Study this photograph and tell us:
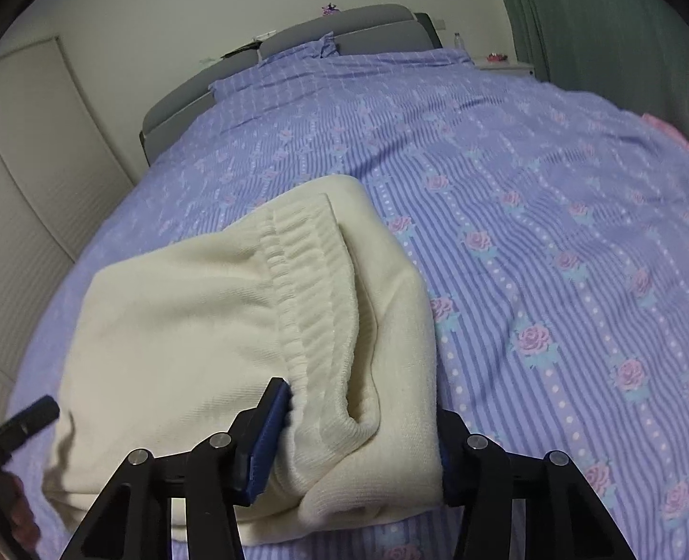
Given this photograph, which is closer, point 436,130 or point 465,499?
point 465,499

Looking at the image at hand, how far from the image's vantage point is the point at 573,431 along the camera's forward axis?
3.48 inches

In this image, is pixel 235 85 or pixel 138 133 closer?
pixel 235 85

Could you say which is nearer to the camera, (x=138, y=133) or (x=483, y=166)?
(x=483, y=166)

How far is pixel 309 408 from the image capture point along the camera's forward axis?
0.10 meters

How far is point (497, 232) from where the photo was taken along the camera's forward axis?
18.2 cm

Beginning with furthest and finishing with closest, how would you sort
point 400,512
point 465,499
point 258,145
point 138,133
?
1. point 138,133
2. point 258,145
3. point 400,512
4. point 465,499

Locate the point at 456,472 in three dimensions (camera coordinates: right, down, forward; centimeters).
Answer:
(3.0, 5.1, 6.2)

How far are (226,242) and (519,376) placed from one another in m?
0.18

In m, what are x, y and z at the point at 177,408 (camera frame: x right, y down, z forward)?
(-0.081, 0.060, 0.114)

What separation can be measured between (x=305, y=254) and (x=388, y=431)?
91 mm

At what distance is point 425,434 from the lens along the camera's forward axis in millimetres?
77

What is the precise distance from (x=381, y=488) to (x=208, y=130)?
1.26m

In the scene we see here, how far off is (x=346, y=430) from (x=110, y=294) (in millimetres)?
218

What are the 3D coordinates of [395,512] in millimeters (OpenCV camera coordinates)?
(18, 81, 78)

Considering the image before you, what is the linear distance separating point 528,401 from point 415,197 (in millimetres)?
181

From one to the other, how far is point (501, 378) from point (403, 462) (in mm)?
78

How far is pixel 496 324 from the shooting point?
140 millimetres

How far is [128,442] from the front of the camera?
10.5 cm

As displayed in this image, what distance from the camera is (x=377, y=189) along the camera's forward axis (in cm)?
26.0

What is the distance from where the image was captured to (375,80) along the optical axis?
75.4cm

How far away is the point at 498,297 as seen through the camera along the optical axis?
0.15 metres

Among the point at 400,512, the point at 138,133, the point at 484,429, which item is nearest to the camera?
the point at 400,512
